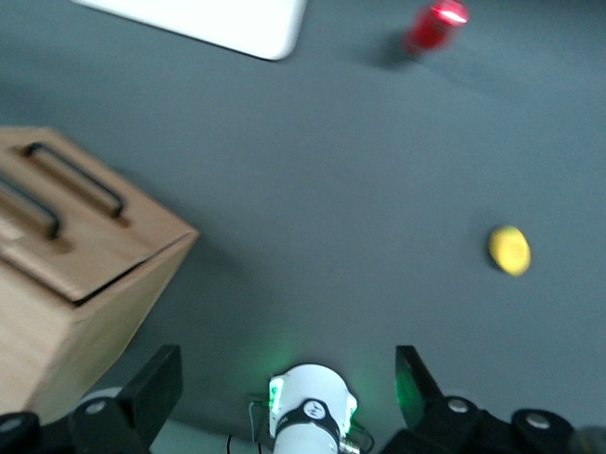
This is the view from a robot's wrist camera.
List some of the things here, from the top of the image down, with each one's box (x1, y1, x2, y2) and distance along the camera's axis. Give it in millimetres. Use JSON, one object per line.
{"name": "red can", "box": [401, 0, 469, 56], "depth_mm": 413}
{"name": "white tray", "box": [73, 0, 306, 60], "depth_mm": 584}
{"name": "wooden box", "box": [0, 128, 197, 423], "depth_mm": 423}
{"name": "yellow lemon", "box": [489, 226, 531, 276], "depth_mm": 621}

